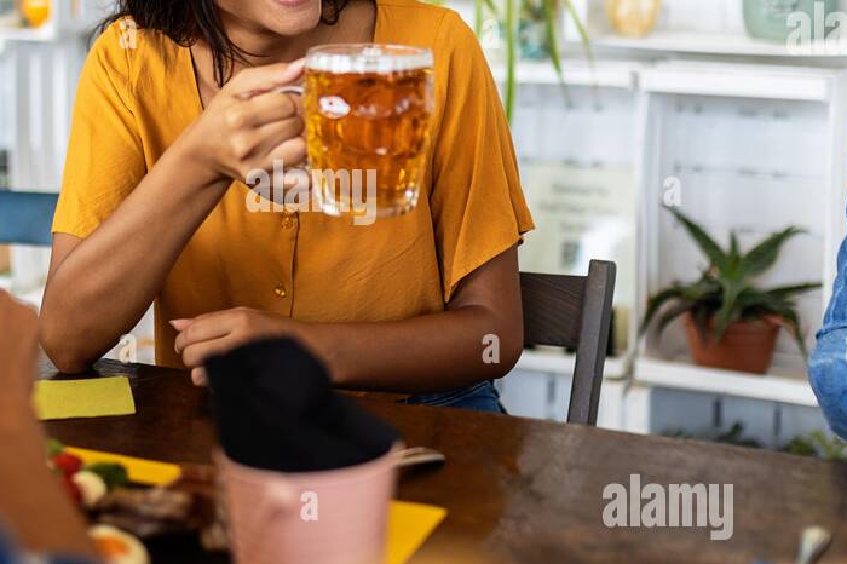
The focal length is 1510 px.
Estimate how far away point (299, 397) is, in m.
1.101
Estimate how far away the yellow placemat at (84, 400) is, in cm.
178.0
